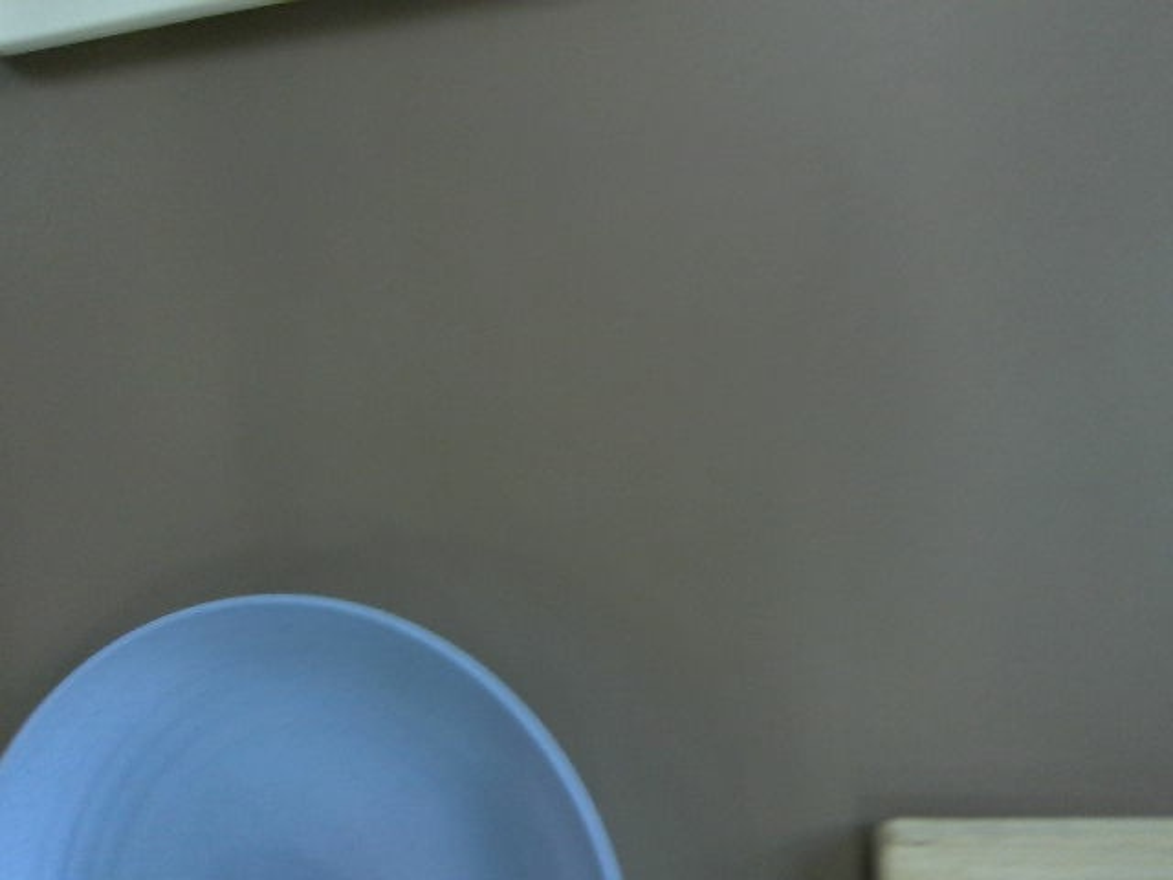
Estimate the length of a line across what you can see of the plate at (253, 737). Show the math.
Actual size ~ 16.8 cm
Opposite edges: (15, 737), (550, 737)
Apparent size = 550 - 15 = 535 px
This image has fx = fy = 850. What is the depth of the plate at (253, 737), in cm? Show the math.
Distance from the camera = focal length * actual size / apparent size = 850 * 16.8 / 535 = 26.7 cm
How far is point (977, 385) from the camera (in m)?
0.255
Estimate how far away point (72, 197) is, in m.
0.311
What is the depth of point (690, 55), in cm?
27.6
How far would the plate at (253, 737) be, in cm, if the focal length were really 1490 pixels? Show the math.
Distance from the camera = focal length * actual size / apparent size = 1490 * 16.8 / 535 = 46.8 cm
